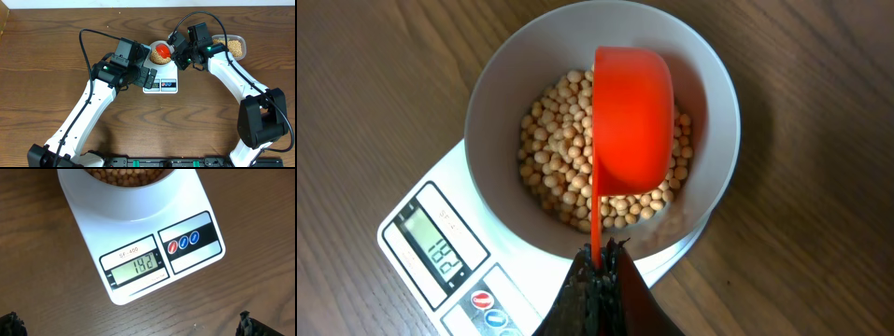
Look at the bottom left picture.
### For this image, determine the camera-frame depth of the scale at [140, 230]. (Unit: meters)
It's 0.256 meters away.

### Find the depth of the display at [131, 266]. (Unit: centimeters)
Around 25.7 centimeters.

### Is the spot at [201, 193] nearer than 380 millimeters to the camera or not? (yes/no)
yes

